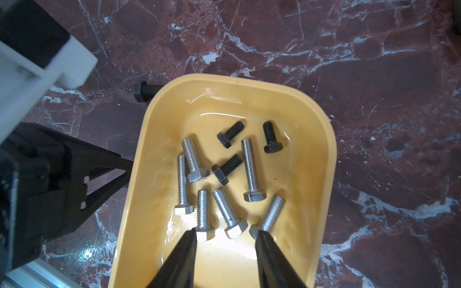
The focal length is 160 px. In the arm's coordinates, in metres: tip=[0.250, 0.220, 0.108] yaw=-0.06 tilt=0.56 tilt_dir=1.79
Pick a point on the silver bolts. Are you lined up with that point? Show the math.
Silver bolts: pixel (250, 169)
Going straight down, the gripper lands at: (240, 197)
Error right in the picture ≈ 0.012 m
Error up in the picture ≈ 0.032 m
Picture right, in the arm's axes = (cos(yaw), sin(yaw)) = (cos(-0.06), sin(-0.06)) = (0.998, -0.060)
Picture up, in the arm's axes = (-sin(yaw), cos(yaw)) = (0.060, 0.998)
Move = error right × picture right + error up × picture up = 0.012 × (0.998, -0.060) + 0.032 × (0.060, 0.998) = (0.014, 0.031) m
Goal = tip + move = (0.250, 0.220) + (0.014, 0.031) = (0.264, 0.251) m
Distance to move = √(0.014² + 0.031²) = 0.034 m
Lined up (within 0.02 m)? 0.034 ≥ 0.02, so no
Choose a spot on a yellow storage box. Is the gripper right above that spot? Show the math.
Yellow storage box: pixel (328, 149)
Going straight down, the gripper lands at: (240, 197)
Error right in the picture ≈ 0.071 m
Error up in the picture ≈ 0.050 m
Picture right, in the arm's axes = (cos(yaw), sin(yaw)) = (cos(-0.06), sin(-0.06)) = (0.998, -0.060)
Picture up, in the arm's axes = (-sin(yaw), cos(yaw)) = (0.060, 0.998)
Move = error right × picture right + error up × picture up = 0.071 × (0.998, -0.060) + 0.050 × (0.060, 0.998) = (0.074, 0.046) m
Goal = tip + move = (0.250, 0.220) + (0.074, 0.046) = (0.324, 0.266) m
Distance to move = √(0.074² + 0.046²) = 0.087 m
Lined up (within 0.02 m)? 0.087 ≥ 0.02, so no
